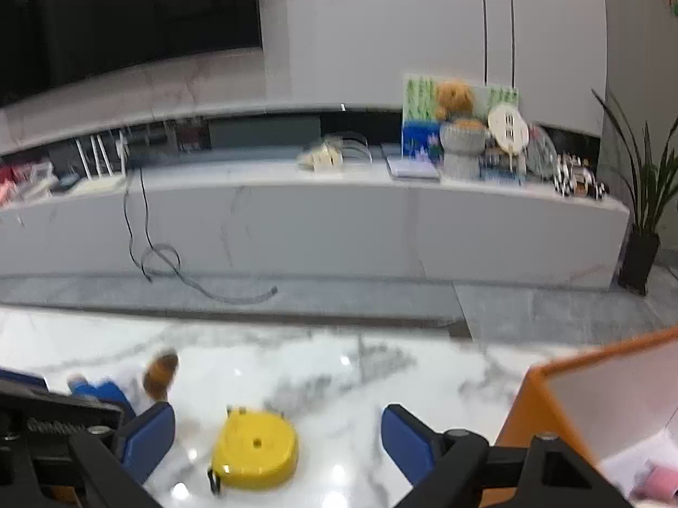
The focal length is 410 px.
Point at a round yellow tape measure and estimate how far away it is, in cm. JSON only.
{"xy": [255, 449], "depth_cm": 24.1}
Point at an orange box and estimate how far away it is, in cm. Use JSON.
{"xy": [558, 380], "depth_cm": 14.6}
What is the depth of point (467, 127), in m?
1.004
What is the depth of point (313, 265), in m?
1.235
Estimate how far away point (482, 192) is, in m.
1.023
